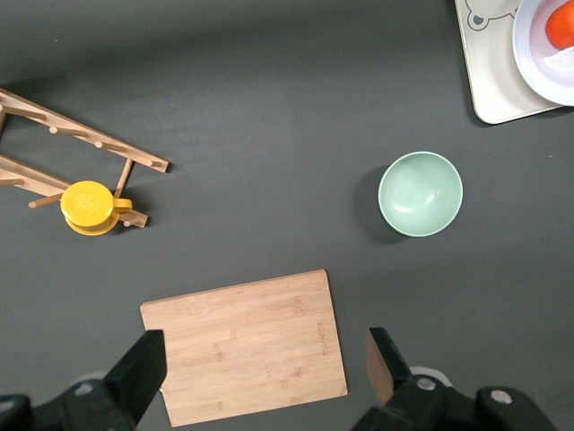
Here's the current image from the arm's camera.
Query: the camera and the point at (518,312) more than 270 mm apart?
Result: Yes
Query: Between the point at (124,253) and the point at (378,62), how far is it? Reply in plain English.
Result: About 543 mm apart.
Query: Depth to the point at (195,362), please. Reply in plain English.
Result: Roughly 621 mm.
